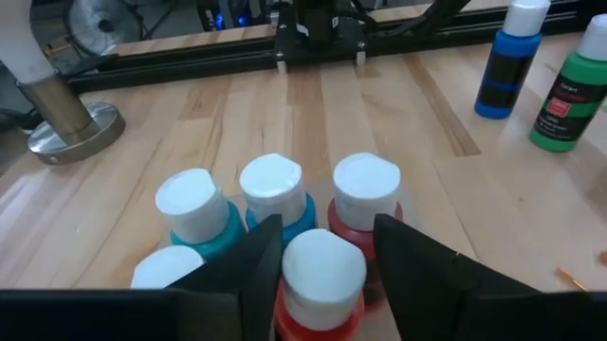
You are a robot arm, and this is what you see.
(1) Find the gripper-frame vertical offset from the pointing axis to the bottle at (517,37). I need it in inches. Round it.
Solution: up: 3
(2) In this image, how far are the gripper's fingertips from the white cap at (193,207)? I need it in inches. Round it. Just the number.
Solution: 2
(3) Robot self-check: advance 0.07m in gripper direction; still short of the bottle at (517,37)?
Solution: Yep
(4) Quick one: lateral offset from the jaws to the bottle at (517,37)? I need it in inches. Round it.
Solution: right: 6
